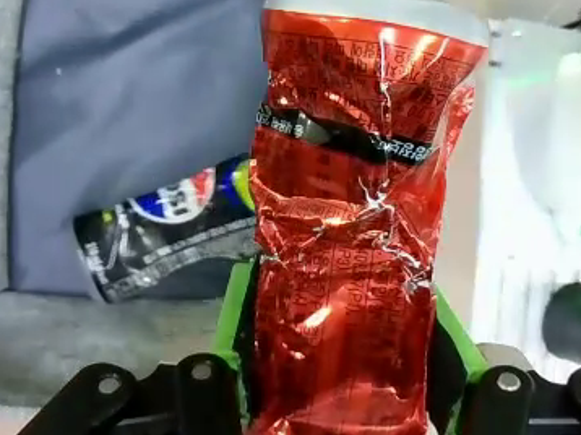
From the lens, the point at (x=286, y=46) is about eleven centimetres away.
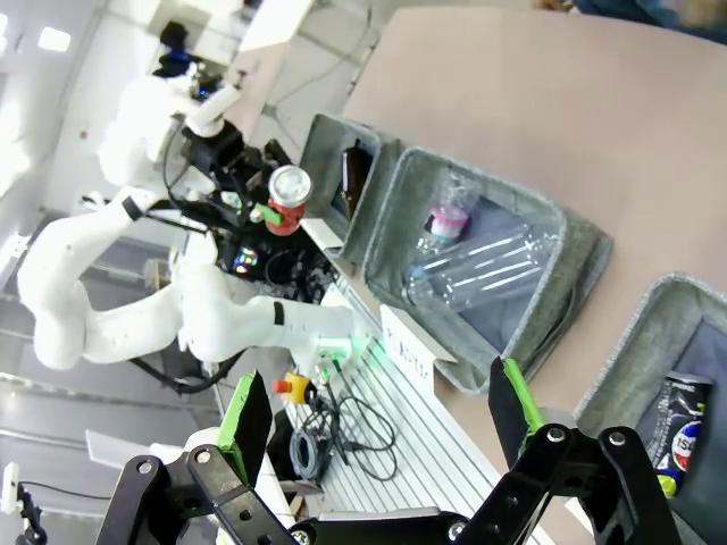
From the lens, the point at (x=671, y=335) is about thirty-one centimetres away.
